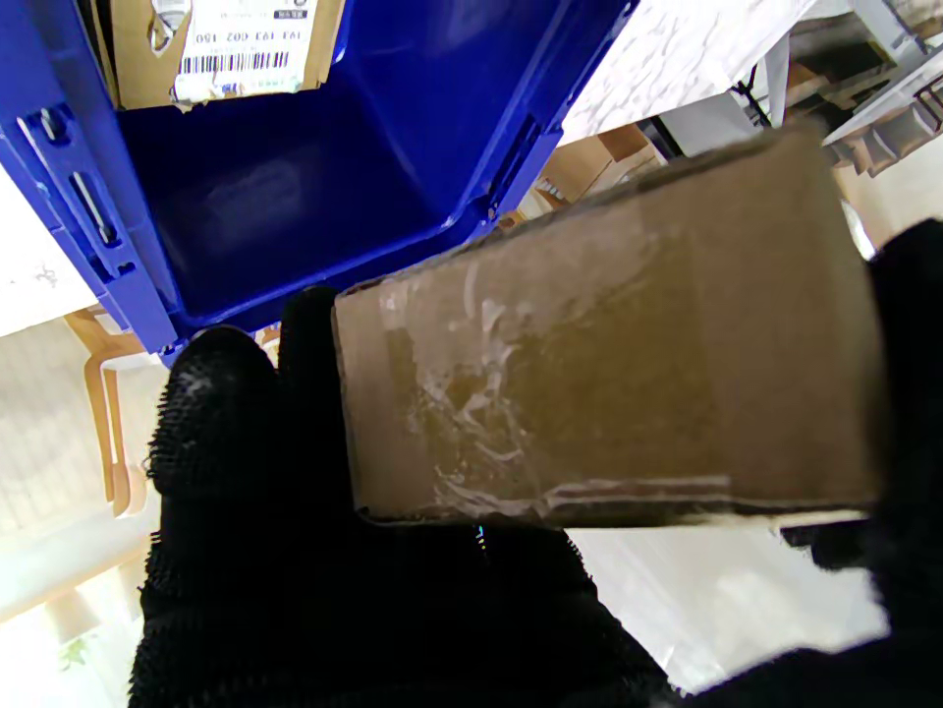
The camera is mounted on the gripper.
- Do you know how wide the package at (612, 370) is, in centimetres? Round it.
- roughly 4 centimetres
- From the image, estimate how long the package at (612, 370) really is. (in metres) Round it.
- I'd put the package at (612, 370) at 0.08 metres.
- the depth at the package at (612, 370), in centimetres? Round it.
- 7 centimetres from the camera.
